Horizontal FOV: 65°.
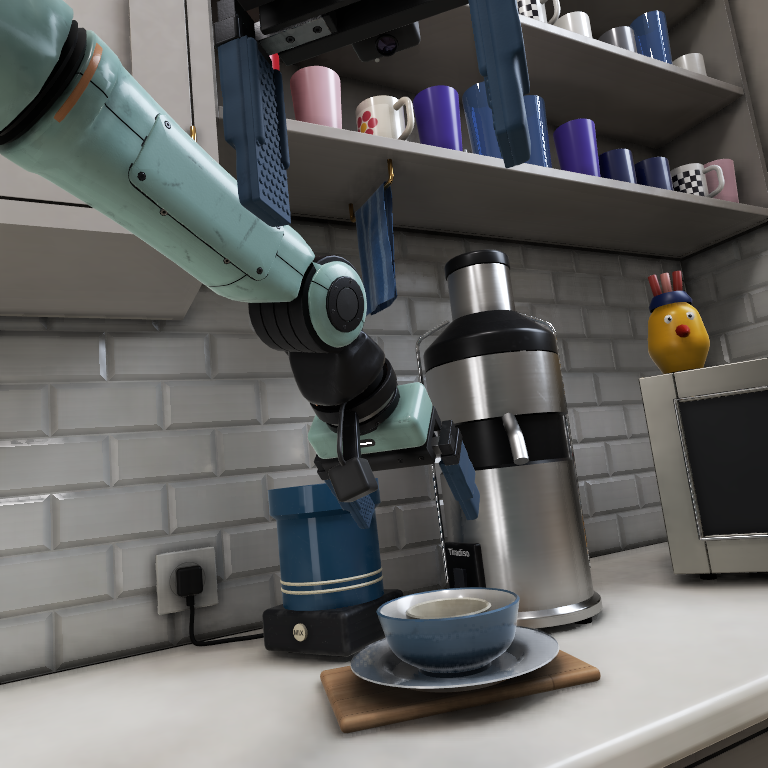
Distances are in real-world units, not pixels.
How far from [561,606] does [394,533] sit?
373 millimetres

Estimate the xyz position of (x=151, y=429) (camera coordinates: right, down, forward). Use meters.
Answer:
(-0.350, 0.069, 0.903)

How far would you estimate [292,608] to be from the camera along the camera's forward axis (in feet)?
2.422

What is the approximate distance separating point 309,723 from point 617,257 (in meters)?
1.272

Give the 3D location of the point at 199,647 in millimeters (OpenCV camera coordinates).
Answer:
(-258, 368, 837)

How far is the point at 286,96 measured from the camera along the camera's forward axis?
110.8cm

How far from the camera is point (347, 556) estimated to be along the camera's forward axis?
2.409 feet

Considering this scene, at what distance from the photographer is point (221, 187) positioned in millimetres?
329

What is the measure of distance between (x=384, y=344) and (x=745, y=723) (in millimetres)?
771

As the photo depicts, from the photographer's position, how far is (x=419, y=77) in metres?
1.200

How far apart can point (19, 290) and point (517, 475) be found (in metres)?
0.667

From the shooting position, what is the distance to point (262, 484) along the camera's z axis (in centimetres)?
95.9

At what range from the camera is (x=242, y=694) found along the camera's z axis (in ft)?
2.023

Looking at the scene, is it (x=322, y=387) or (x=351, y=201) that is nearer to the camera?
(x=322, y=387)

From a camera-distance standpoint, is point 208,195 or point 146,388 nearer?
point 208,195

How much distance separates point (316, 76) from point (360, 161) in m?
0.142

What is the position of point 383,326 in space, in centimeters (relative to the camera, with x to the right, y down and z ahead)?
(-0.1, -10.7, 111.6)

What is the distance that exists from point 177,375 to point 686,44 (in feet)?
4.891

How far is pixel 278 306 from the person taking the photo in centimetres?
39.5

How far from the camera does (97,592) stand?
0.827m

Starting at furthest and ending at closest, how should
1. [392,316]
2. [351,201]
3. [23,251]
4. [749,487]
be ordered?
[392,316] → [351,201] → [749,487] → [23,251]

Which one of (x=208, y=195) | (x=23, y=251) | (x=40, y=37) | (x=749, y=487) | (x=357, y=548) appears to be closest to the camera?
(x=40, y=37)

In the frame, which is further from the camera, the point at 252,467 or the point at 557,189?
the point at 557,189
